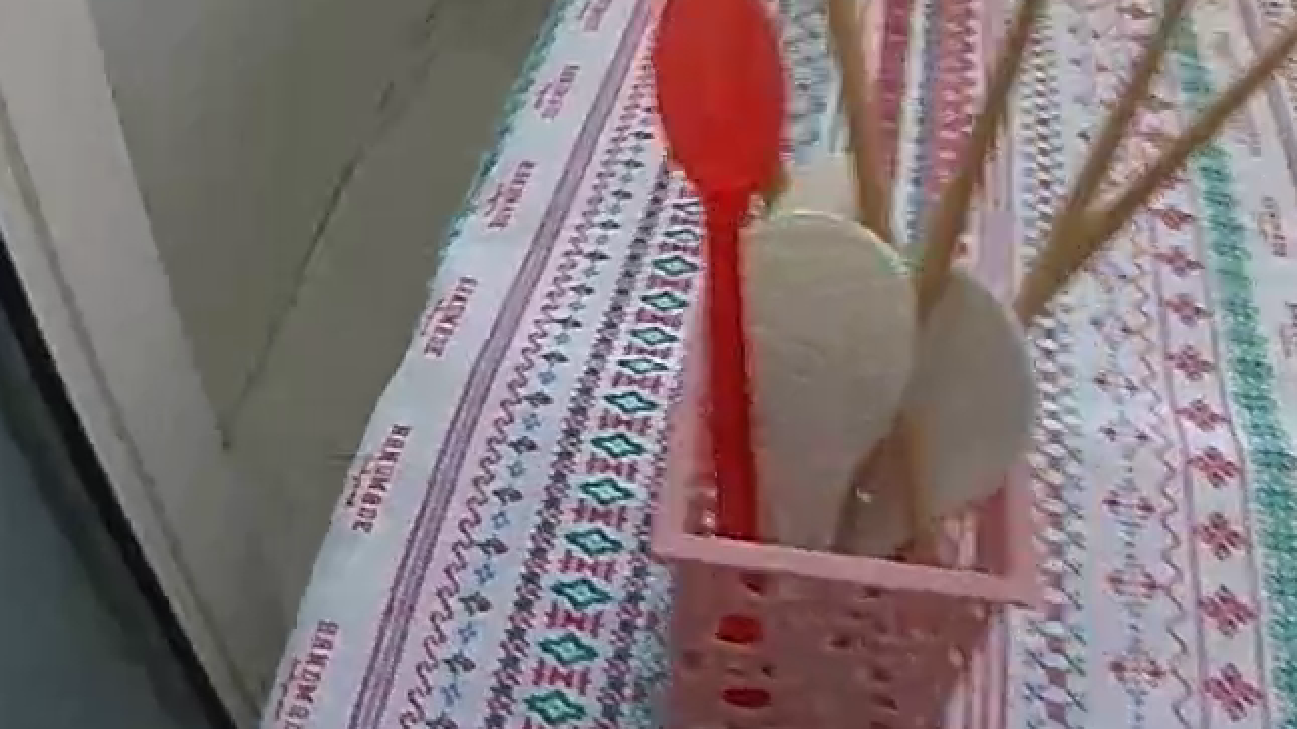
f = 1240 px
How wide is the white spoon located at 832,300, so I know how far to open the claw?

3.4 cm.

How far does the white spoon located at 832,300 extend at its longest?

6.4 cm.

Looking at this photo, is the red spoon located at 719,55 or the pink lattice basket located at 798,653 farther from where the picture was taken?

The pink lattice basket.

